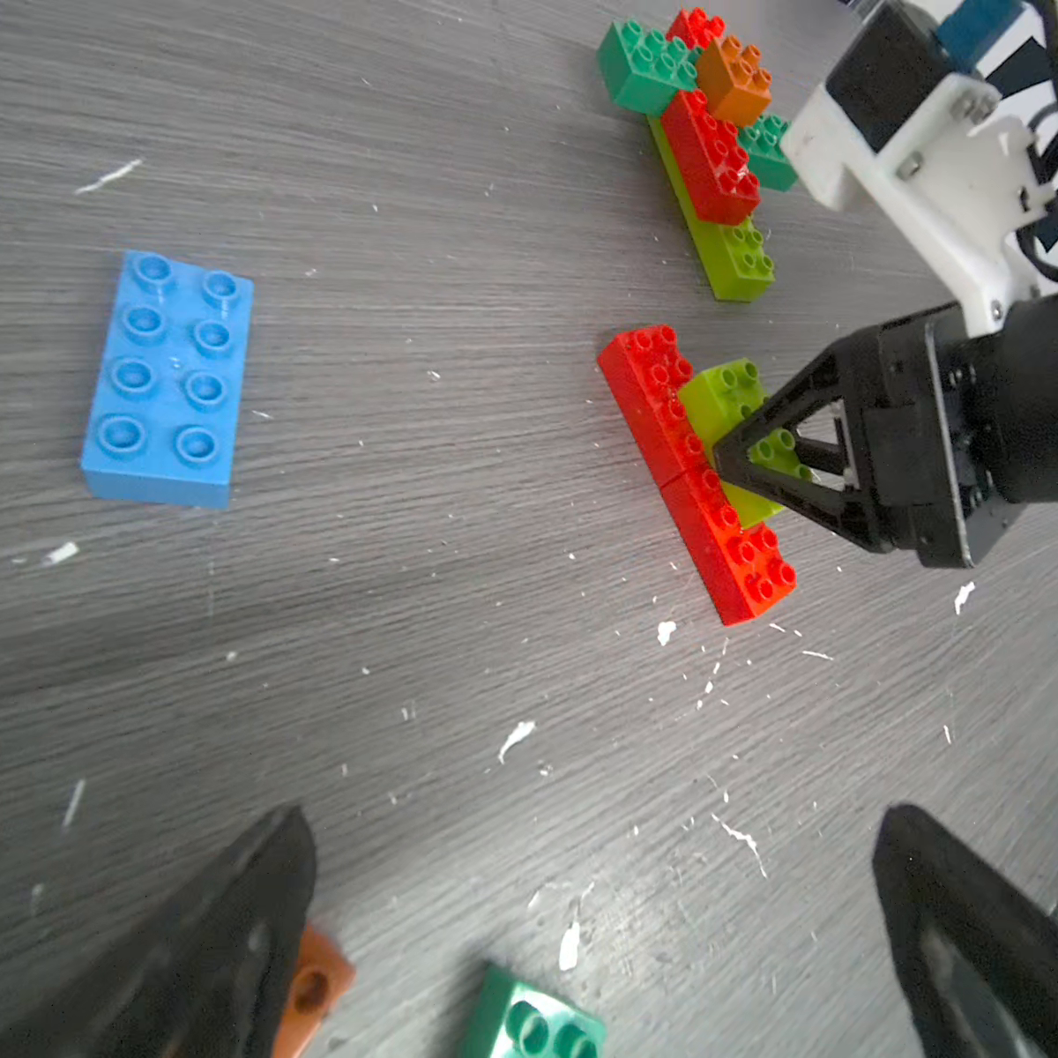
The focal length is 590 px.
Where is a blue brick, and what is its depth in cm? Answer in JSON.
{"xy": [171, 380], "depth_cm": 16.3}
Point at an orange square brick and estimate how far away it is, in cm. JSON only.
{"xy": [735, 82], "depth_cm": 31.3}
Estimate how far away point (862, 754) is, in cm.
27.8
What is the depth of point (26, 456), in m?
0.155
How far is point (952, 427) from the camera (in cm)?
16.3
